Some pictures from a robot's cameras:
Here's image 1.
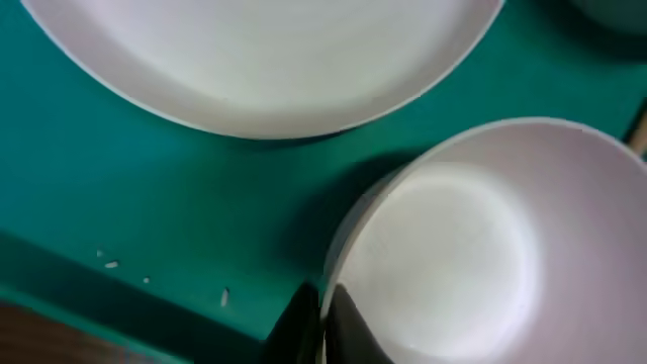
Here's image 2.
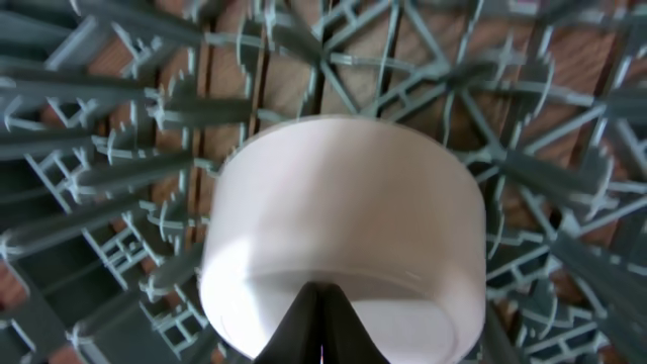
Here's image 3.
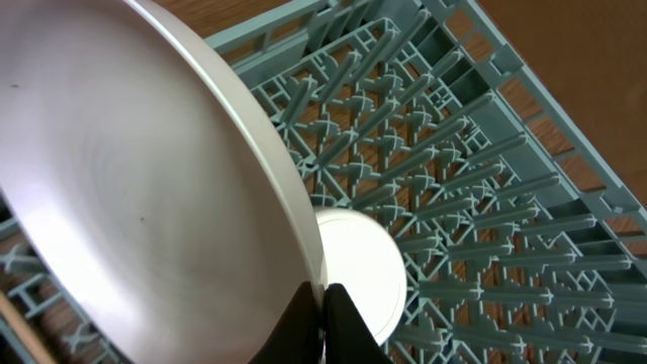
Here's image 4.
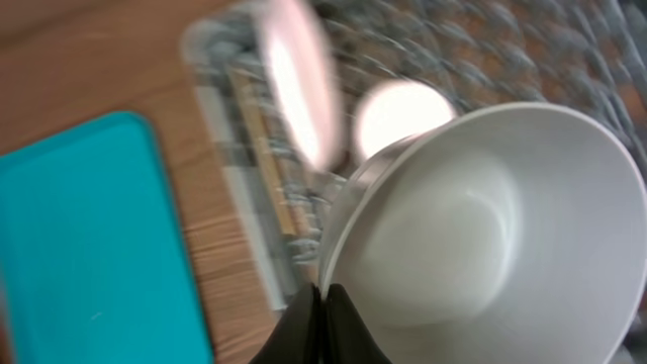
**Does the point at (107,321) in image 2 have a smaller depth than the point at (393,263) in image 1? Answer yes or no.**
No.

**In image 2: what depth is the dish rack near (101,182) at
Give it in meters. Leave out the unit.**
0.140

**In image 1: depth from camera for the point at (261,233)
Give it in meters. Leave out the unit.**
0.133

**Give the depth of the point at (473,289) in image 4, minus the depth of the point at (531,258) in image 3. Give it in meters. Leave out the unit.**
-0.230

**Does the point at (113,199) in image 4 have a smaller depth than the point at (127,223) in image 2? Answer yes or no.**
No.

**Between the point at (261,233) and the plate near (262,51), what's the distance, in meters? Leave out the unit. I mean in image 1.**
0.073

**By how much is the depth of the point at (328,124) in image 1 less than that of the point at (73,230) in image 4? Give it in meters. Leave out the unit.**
0.369

